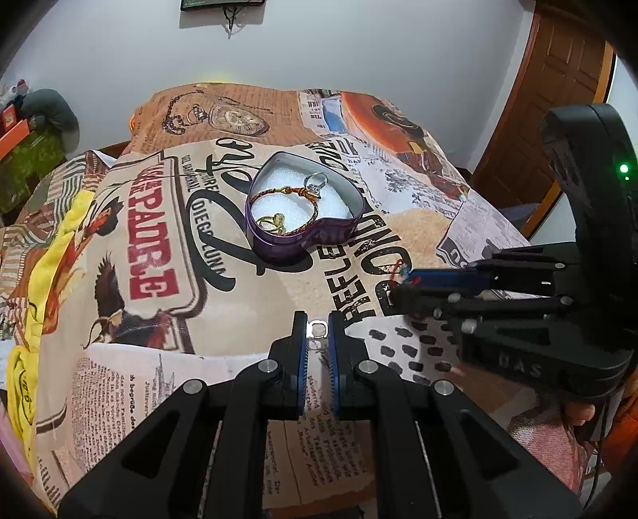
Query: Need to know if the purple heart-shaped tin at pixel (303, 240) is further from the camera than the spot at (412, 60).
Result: No.
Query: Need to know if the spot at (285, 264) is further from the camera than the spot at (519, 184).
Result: No.
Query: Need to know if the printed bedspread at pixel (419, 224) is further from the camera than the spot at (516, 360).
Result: Yes.
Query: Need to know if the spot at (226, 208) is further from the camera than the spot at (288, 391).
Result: Yes.
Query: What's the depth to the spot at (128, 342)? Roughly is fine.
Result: Around 115 mm.
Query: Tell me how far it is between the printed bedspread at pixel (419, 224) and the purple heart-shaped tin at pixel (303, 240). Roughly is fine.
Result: Around 111 mm.
